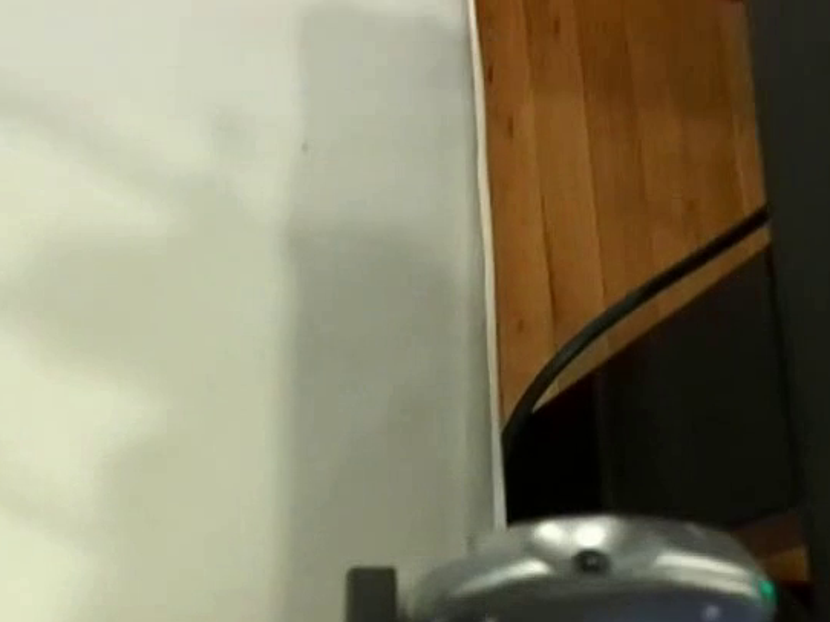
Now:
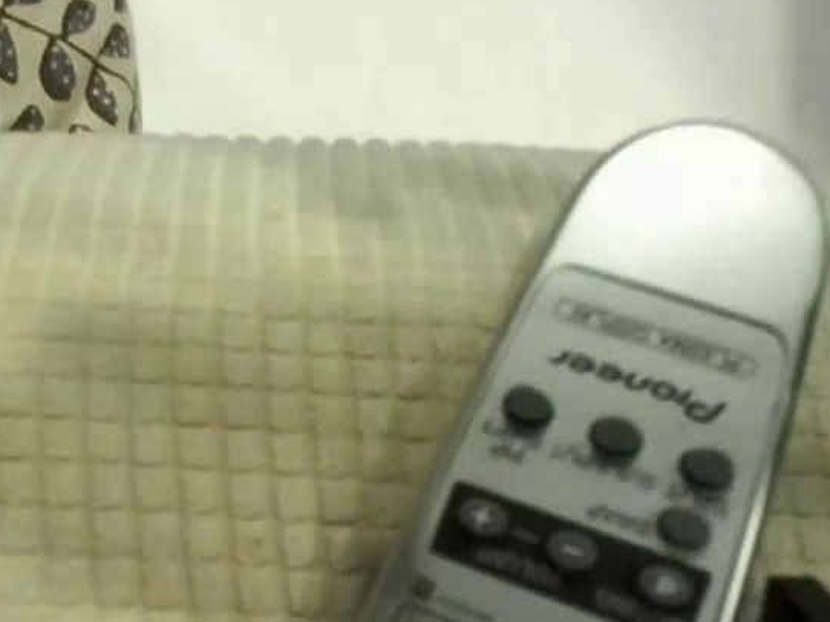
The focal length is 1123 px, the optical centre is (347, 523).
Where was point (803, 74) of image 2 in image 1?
[298, 572]
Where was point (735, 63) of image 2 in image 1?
[240, 562]
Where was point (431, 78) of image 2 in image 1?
out of view
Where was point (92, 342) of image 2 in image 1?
out of view
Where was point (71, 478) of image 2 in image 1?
out of view
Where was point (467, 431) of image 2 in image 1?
out of view
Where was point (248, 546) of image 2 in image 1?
out of view
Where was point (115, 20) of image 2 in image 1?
out of view
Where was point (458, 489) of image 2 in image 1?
out of view
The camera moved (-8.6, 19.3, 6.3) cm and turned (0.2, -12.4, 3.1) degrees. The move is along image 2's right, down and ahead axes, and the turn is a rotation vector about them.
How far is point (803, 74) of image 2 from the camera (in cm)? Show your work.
In image 1: (298, 572)
Lens distortion: small
Corrected for the turn = (298, 572) rotated by (-0.2, 12.4, -3.1) degrees = (546, 573)
Disparity in y = 573 − 74 = 499 px
Pixels from centre = 573 − 523 = 50 px
Depth = (focal length × move down − pixels from centre × move ahead) ÷ disparity = (1123 × 19.3 − 50 × 6.3) ÷ 499 = (21673.9 − 315) ÷ 499 = 21358.9 ÷ 499 = 42.8 cm
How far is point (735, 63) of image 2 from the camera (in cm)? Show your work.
In image 1: (240, 562)
Lens distortion: small
Corrected for the turn = (240, 562) rotated by (-0.2, 12.4, -3.1) degrees = (486, 565)
Disparity in y = 565 − 63 = 502 px
Pixels from centre = 565 − 523 = 42 px
Depth = (focal length × move down − pixels from centre × move ahead) ÷ disparity = (1123 × 19.3 − 42 × 6.3) ÷ 502 = (21673.9 − 264.6) ÷ 502 = 21409.3 ÷ 502 = 42.6 cm
